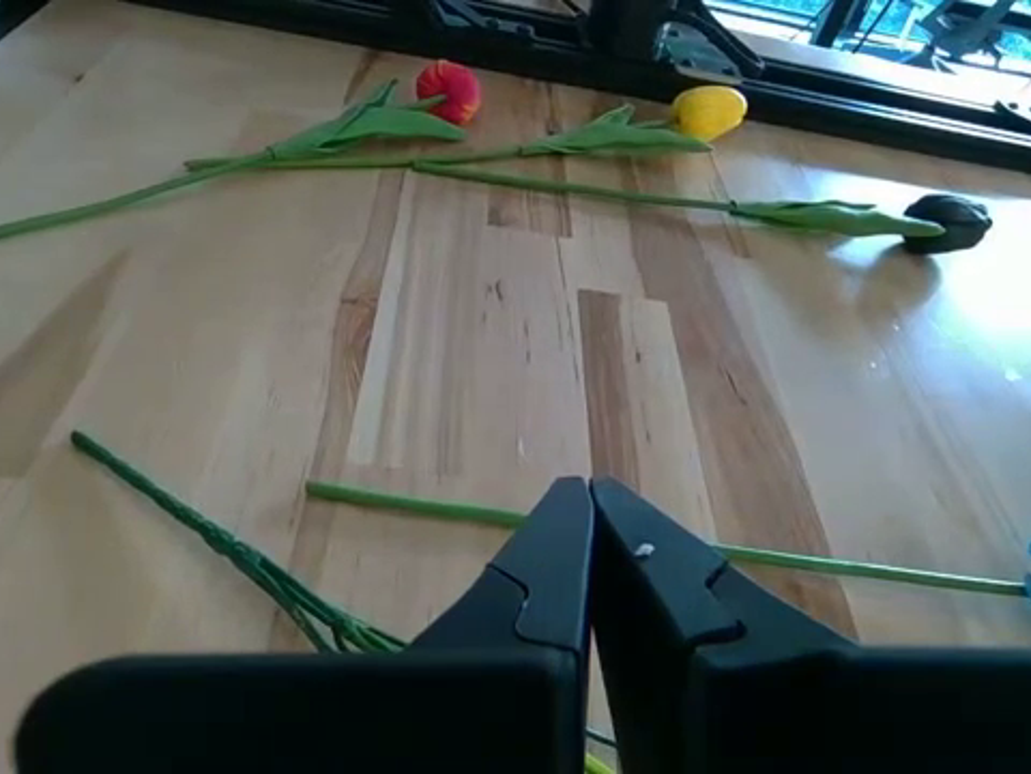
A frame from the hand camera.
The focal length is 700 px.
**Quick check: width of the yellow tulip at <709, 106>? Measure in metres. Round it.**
The yellow tulip at <709, 106>: about 0.03m.

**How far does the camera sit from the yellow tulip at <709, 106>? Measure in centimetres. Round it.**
About 44cm from the camera.

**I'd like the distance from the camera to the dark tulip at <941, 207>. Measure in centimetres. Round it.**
It's roughly 40cm from the lens.

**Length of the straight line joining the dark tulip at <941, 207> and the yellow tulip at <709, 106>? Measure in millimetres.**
It comes to 150mm.

